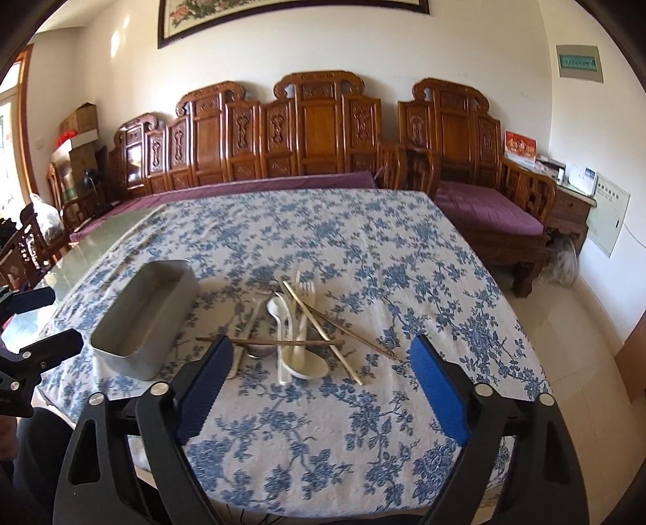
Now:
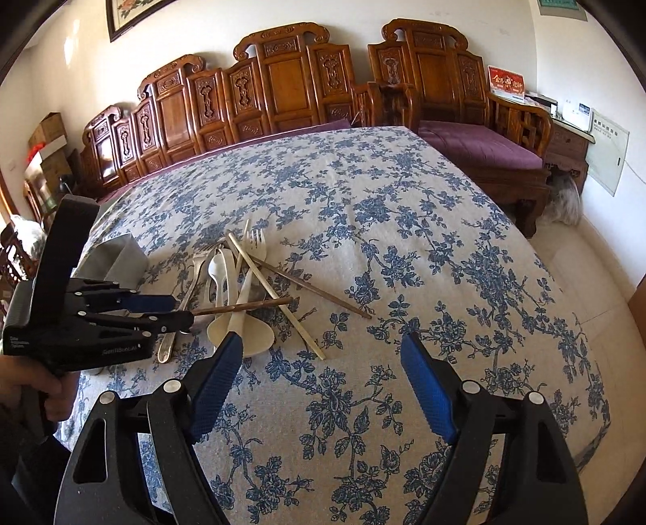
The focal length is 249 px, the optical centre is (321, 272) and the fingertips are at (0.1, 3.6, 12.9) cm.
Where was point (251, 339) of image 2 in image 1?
[311, 366]
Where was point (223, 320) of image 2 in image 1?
[288, 351]
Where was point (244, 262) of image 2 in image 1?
[298, 307]
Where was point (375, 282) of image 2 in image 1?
[397, 334]
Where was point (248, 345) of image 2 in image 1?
[310, 371]
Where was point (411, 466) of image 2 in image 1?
[418, 456]
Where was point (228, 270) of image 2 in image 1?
[289, 313]
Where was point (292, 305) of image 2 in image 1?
[338, 345]
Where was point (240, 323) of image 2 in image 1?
[301, 355]
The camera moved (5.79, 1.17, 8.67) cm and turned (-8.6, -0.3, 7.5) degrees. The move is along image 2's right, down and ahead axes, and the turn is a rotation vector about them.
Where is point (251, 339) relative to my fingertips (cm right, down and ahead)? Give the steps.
Same point in image 1: (311, 366)
Lens distortion: small
Without the rotation = (311, 366) rotated by (8.6, 0.3, -7.5) degrees = (322, 326)
Shift in x = 322 − 251 = 71 px
Pixels from centre = 322 − 321 = 1 px
Depth = (focal length × move right − pixels from centre × move ahead) / shift = (249 × 5.79 − 1 × 8.67) / 71 = (1441.71 − 8.67) / 71 = 1433.04 / 71 = 20.2 cm
Right of the camera ≈ -6.0 cm
Down from the camera ≈ 5.7 cm
From the fingertips = (right, down, depth) − fingertips = (-6.0, 5.7, 20.2) − (0.1, 3.6, 12.9) = (-6.1, 2.1, 7.3) cm
Would closing now pinch that exact spot? no
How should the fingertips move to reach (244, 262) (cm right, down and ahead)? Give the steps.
Same point in image 1: (298, 307)
Lens distortion: small
Without the rotation = (298, 307) rotated by (8.6, 0.3, -7.5) degrees = (302, 272)
Shift in x = 302 − 244 = 58 px
Pixels from centre = 302 − 321 = -19 px
Depth = (focal length × move right − pixels from centre × move ahead) / shift = (249 × 5.79 − (-19) × 8.67) / 58 = (1441.71 − (-164.73)) / 58 = 1606.44 / 58 = 27.7 cm
Right of the camera ≈ -8.8 cm
Down from the camera ≈ -1.1 cm
From the fingertips = (right, down, depth) − fingertips = (-8.8, -1.1, 27.7) − (0.1, 3.6, 12.9) = (-8.9, -4.7, 14.8) cm
Would closing now pinch that exact spot? no
